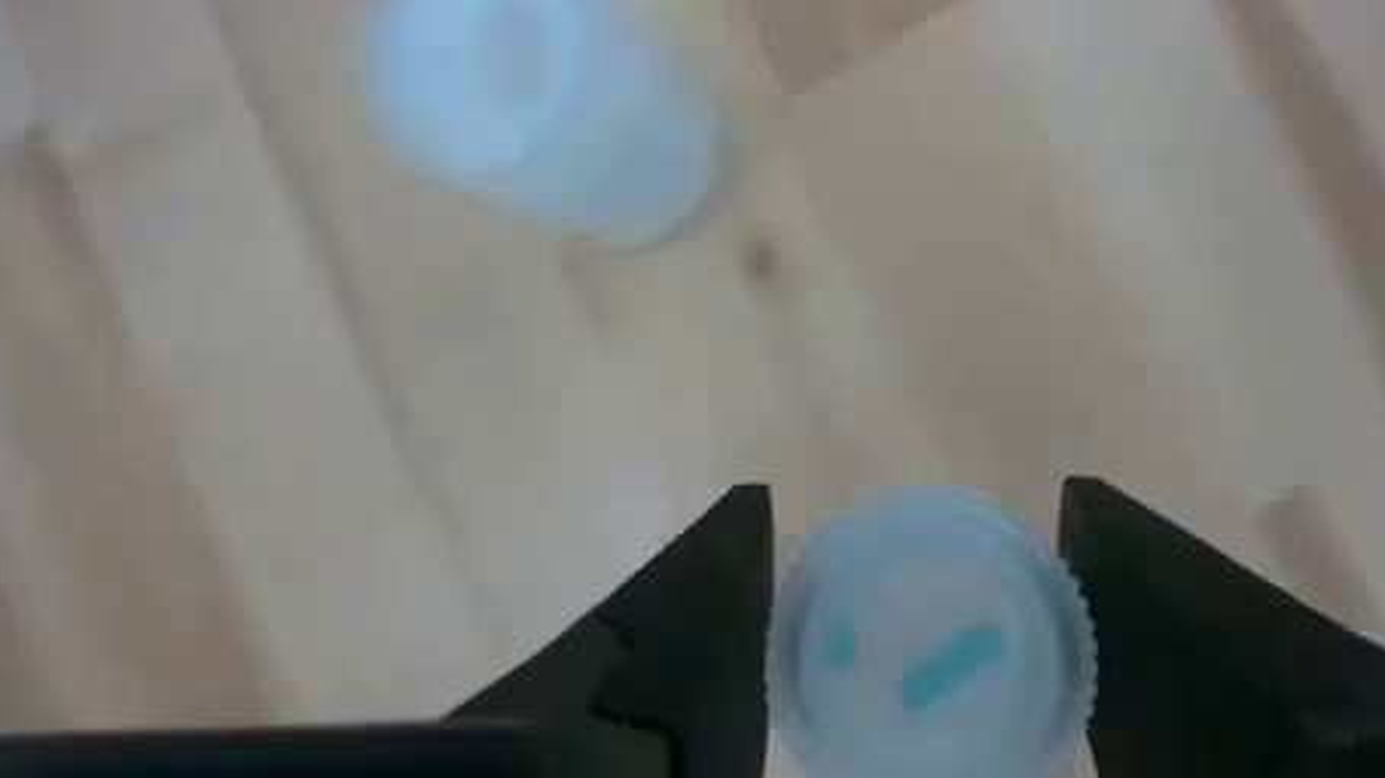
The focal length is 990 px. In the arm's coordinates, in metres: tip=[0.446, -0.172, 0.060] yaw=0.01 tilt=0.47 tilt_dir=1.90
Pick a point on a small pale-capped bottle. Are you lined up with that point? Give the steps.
Small pale-capped bottle: pixel (928, 657)
Spot straight below the gripper: (906, 536)
Error right in the picture ≈ 0.003 m
Error up in the picture ≈ -0.010 m
Picture right, in the arm's axes = (cos(yaw), sin(yaw)) = (cos(0.01), sin(0.01)) = (1.000, 0.010)
Picture up, in the arm's axes = (-sin(yaw), cos(yaw)) = (-0.010, 1.000)
Move = error right × picture right + error up × picture up = 0.003 × (1.000, 0.010) + (-0.010) × (-0.010, 1.000) = (0.003, -0.010) m
New position = tip + move = (0.446, -0.172) + (0.003, -0.010) = (0.449, -0.182) m
Length of the move = √(0.003² + (-0.010)²) = 0.010 m
Lined up (within 0.02 m)? 0.010 < 0.02, so yes
